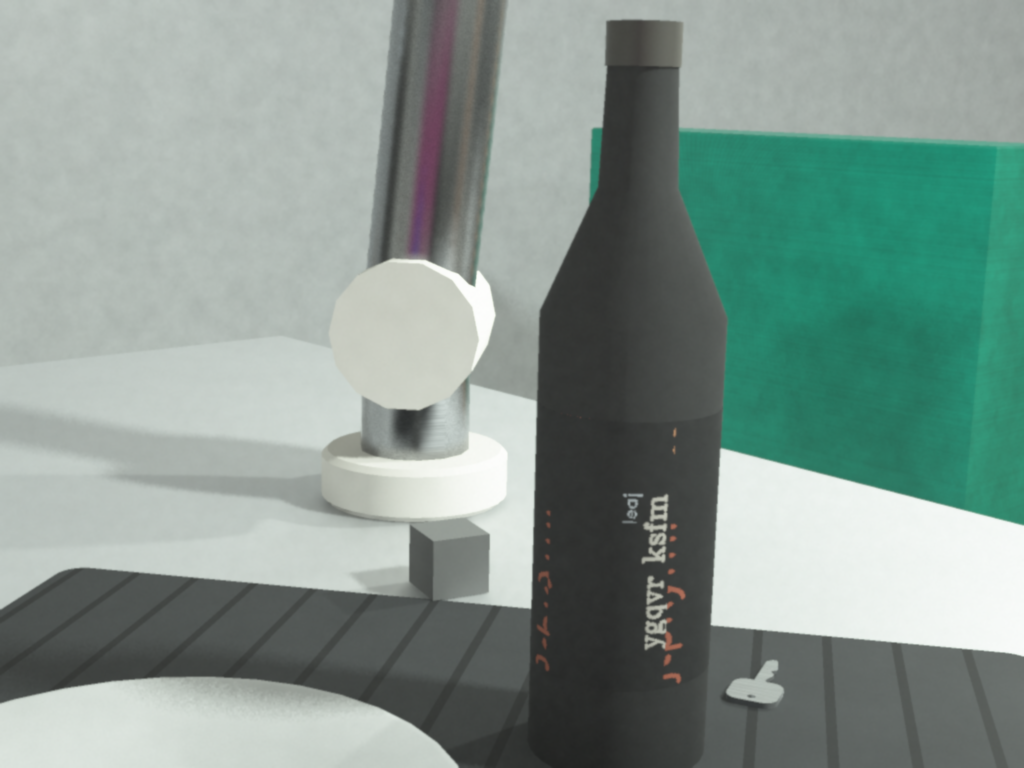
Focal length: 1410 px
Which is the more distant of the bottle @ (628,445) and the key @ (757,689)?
key

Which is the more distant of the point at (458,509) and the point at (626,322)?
point at (458,509)

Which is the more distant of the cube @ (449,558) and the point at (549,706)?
cube @ (449,558)

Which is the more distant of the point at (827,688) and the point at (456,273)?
point at (456,273)

